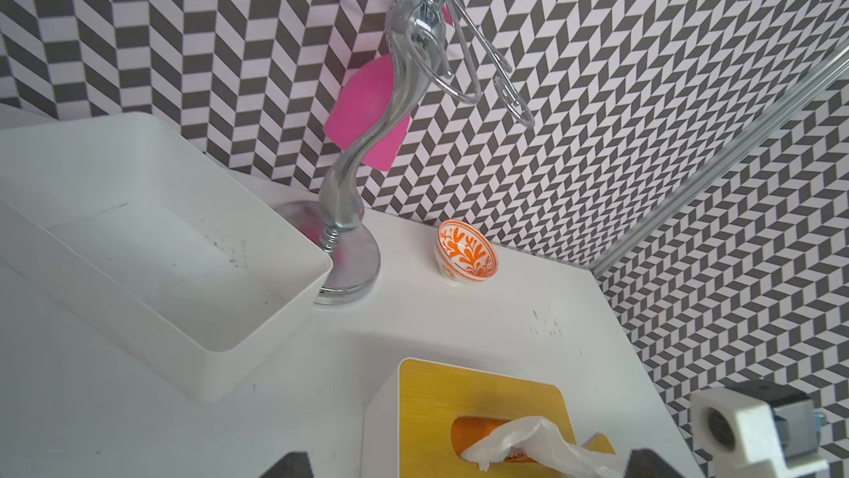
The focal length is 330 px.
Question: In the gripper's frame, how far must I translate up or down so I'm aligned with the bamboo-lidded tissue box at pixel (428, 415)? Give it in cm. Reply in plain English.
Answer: For the arm to point straight at the bamboo-lidded tissue box at pixel (428, 415), its up/down shift in the gripper frame is 14.7cm down.

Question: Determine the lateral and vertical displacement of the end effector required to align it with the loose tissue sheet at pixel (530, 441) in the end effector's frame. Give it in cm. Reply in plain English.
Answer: To line the gripper up with the loose tissue sheet at pixel (530, 441) in its own frame, it should move 6.3cm right and 15.4cm down.

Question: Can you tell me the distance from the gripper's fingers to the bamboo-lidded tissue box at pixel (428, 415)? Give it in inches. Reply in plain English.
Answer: The distance separating the bamboo-lidded tissue box at pixel (428, 415) from the fingertips is 8.1in.

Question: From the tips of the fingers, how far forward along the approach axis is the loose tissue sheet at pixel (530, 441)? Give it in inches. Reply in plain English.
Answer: Only counting the approach direction, the loose tissue sheet at pixel (530, 441) is forward of the fingertip plane by 4.9in.

